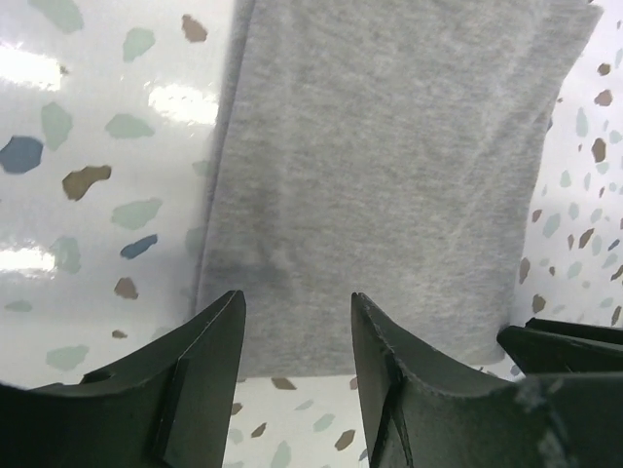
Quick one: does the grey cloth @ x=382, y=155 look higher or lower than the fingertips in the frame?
Higher
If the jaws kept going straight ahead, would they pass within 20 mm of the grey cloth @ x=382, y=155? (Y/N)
N
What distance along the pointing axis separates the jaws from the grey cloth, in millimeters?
About 89 mm
